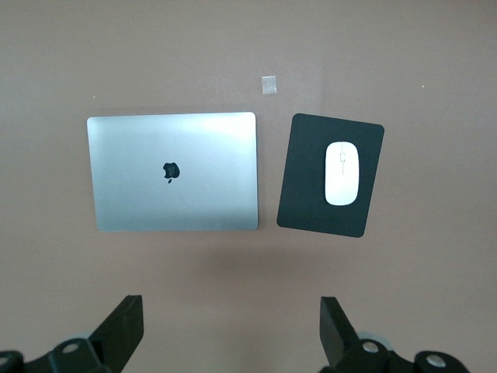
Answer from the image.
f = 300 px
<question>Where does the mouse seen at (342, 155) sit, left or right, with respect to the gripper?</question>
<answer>Should be right.</answer>
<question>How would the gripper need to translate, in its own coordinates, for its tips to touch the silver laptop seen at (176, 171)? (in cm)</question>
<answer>12.4 cm to the left, 6.2 cm up and 38.3 cm forward, gripper frame.</answer>
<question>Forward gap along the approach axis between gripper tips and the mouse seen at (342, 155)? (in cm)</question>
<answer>Roughly 36.0 cm.</answer>
